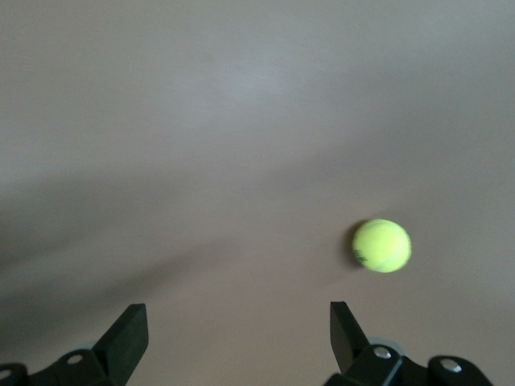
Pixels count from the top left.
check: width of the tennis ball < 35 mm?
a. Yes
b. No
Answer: b. No
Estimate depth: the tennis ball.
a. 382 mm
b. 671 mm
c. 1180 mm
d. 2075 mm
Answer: a. 382 mm
